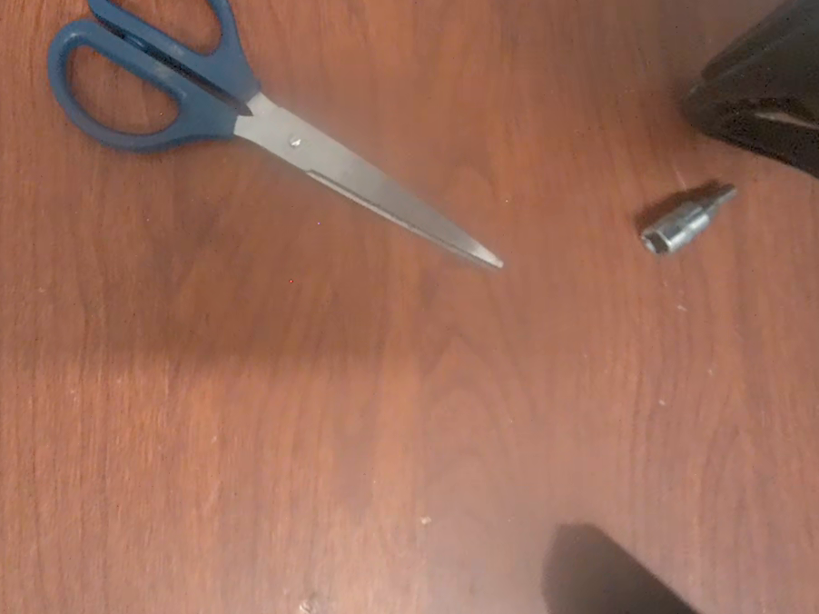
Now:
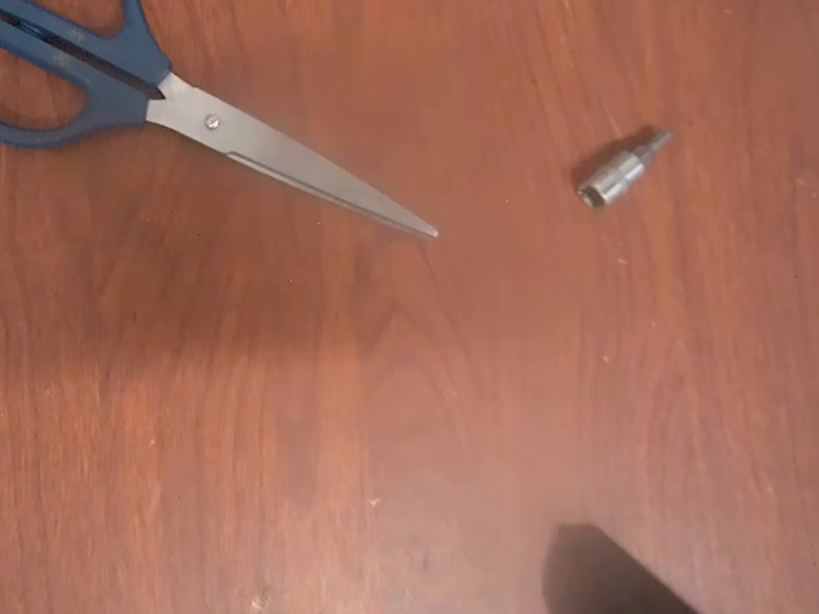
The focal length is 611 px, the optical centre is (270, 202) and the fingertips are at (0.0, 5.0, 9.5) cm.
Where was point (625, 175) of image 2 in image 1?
[689, 225]
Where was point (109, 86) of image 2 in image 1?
[202, 100]
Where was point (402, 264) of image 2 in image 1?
[465, 291]
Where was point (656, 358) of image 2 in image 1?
[712, 406]
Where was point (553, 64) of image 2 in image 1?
[623, 115]
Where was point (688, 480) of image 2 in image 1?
[740, 531]
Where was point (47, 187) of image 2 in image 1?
[135, 188]
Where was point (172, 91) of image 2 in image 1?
[260, 109]
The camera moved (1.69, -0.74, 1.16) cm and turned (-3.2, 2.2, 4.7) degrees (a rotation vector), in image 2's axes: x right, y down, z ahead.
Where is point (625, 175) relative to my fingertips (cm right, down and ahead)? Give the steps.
Same point in image 1: (689, 225)
Lens distortion: small
With the camera's turn undone = (689, 225) rotated by (3.2, -2.2, -4.7) degrees = (655, 158)
Shift in x = 655 - 625 = 30 px
Pixels from centre = 655 - 270 = 385 px
Depth = (focal length * move right - pixels from centre * move ahead) / shift = (611 * 1.69 - 385 * 1.16) / 30 = (1032.59 - 446.6) / 30 = 585.99 / 30 = 19.5 cm
Right of the camera = (x - centre x) * depth / focal length = (625 - 270) * 19.5 / 611 = 11.3 cm
Down from the camera = (y - centre y) * depth / focal length = (175 - 202) * 19.5 / 611 = -0.9 cm
From the fingertips = (right, down, depth) - fingertips = (11.3, -0.9, 19.5) - (0.0, 5.0, 9.5) = (11.3, -5.9, 10.0) cm
Between the fingers? no
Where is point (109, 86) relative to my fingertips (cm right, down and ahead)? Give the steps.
Same point in image 1: (202, 100)
Lens distortion: small
With the camera's turn undone = (202, 100) rotated by (3.2, -2.2, -4.7) degrees = (168, 71)
Shift in x = 168 - 109 = 59 px
Pixels from centre = 168 - 270 = -102 px
Depth = (focal length * move right - pixels from centre * move ahead) / shift = (611 * 1.69 - (-102) * 1.16) / 59 = (1032.59 - (-118.32)) / 59 = 1150.91 / 59 = 19.5 cm
Right of the camera ~ -5.1 cm
Down from the camera ~ -3.5 cm
From the fingertips = (right, down, depth) - fingertips = (-5.1, -3.5, 19.5) - (0.0, 5.0, 9.5) = (-5.1, -8.5, 10.0) cm
Between the fingers? no
